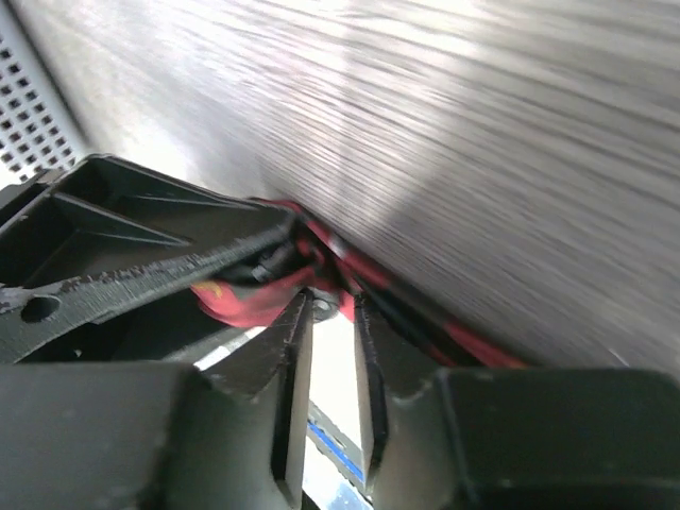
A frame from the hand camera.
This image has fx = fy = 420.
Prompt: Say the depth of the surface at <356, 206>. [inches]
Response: About 5.0 in

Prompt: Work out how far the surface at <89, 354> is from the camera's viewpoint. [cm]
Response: About 16.1 cm

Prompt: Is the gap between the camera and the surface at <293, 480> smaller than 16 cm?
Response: Yep

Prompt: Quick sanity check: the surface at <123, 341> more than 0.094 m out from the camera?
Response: Yep

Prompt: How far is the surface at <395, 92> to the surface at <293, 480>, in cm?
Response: About 9.5 cm

